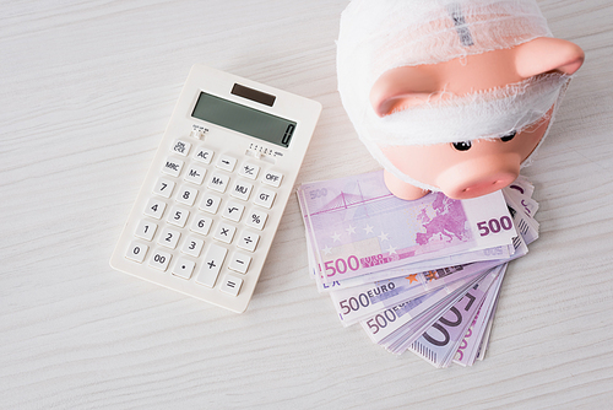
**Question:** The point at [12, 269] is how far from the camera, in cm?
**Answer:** ~45.6 cm

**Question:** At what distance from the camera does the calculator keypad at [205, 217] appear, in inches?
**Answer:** ~17.5 in

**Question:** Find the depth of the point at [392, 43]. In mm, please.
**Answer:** ~342 mm

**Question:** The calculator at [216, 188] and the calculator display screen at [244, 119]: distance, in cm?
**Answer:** ~5.7 cm

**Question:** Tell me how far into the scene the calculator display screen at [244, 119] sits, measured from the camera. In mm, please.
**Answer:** ~459 mm

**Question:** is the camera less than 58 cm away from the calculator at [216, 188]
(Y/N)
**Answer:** Y

